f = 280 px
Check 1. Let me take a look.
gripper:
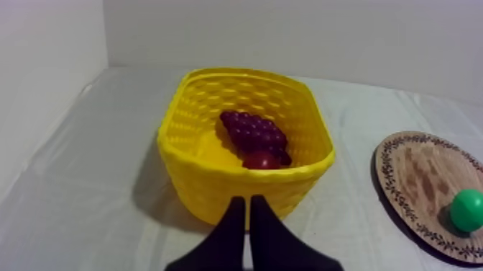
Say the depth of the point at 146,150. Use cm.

about 43.4 centimetres

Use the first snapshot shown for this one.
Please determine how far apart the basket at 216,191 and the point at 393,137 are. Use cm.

about 40.4 centimetres

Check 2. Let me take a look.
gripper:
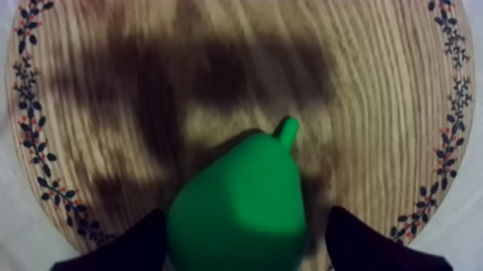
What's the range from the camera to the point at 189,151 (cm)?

about 16.1 centimetres

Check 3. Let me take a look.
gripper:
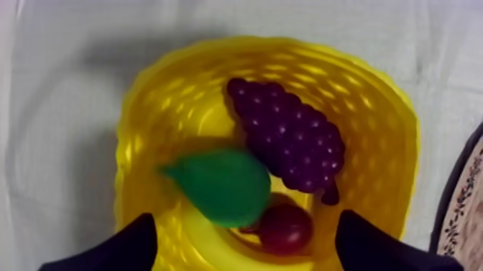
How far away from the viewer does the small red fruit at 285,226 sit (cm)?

about 23.5 centimetres

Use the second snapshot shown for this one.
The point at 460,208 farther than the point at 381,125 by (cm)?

about 2.4 centimetres

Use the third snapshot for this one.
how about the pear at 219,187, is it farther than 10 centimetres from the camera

yes

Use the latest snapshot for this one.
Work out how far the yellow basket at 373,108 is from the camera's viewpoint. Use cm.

about 19.1 centimetres

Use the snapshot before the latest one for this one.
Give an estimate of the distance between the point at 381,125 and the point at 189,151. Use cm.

about 11.9 centimetres

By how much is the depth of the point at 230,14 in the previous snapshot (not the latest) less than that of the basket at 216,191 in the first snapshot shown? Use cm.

11.7 centimetres

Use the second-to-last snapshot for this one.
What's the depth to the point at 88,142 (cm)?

about 15.7 centimetres

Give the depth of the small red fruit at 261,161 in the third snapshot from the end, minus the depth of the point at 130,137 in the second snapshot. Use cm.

19.8 centimetres

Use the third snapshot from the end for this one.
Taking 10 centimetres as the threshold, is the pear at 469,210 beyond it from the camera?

yes

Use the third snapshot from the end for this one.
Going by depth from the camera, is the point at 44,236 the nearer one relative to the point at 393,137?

yes

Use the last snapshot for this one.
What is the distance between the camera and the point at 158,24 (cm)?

about 27.1 centimetres

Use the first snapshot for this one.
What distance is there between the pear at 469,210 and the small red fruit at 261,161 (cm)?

about 32.1 centimetres

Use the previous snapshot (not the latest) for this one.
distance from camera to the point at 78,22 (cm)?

about 13.9 centimetres

